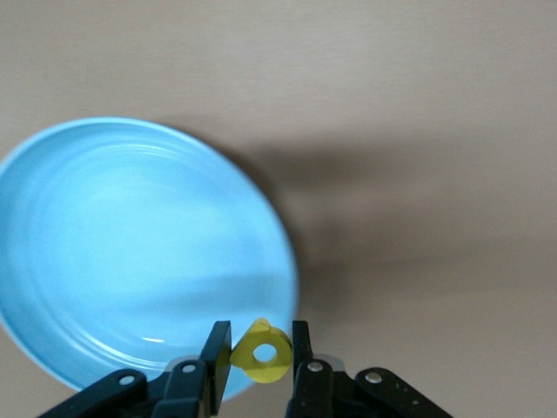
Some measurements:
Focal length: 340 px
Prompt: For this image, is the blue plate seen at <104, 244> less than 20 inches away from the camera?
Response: Yep.

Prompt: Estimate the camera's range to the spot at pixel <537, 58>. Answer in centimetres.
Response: 17.2

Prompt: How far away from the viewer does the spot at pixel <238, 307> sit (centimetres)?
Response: 22.2

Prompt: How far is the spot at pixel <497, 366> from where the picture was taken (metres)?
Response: 0.227

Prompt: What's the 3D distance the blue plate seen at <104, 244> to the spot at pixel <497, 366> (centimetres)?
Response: 27.6

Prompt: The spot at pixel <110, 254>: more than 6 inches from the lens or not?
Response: Yep.

